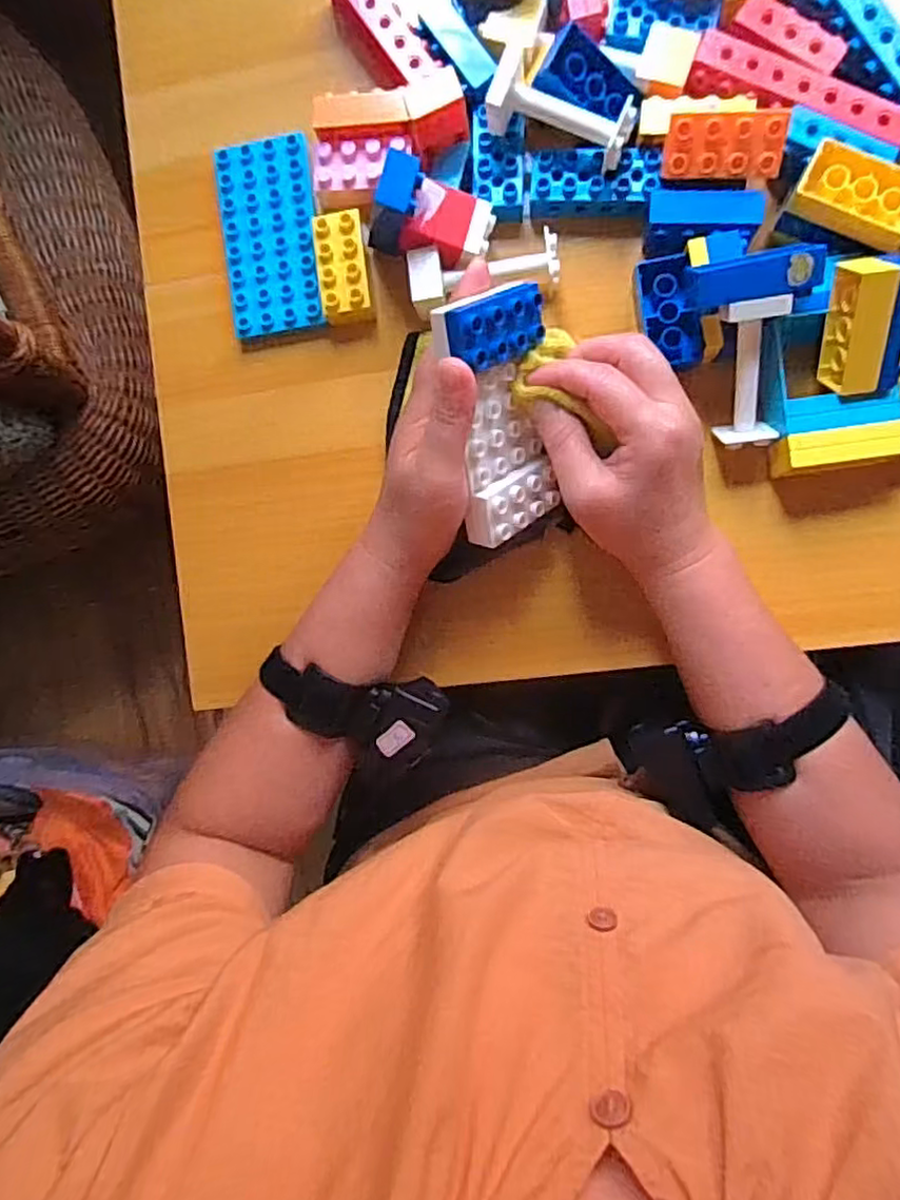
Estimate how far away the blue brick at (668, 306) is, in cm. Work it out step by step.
Opposite edges: (654, 258), (683, 371)
Physical span ~ 6.9 cm
Span in the image = sqrt((683 - 654)**2 + (371 - 258)**2) = 117 px
Focal length ~ 670 px
Depth = focal length * physical span / span in the image = 670 * 6.9 / 117 = 39.5 cm
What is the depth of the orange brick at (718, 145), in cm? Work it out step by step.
Opposite edges: (663, 145), (784, 145)
Physical span ~ 6.8 cm
Span in the image = 784 - 663 = 121 px
Depth = focal length * physical span / span in the image = 670 * 6.8 / 121 = 37.7 cm
